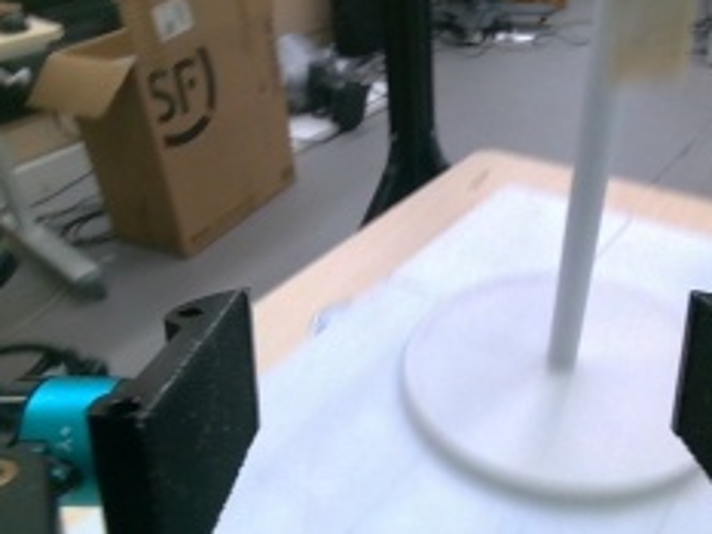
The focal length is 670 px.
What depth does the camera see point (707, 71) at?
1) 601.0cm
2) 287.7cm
2
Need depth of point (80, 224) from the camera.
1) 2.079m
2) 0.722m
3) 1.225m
1
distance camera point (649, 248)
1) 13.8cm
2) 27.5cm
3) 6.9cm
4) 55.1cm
4
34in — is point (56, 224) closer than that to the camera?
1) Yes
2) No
2
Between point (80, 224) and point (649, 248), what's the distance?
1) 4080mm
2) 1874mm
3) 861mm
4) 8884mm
2
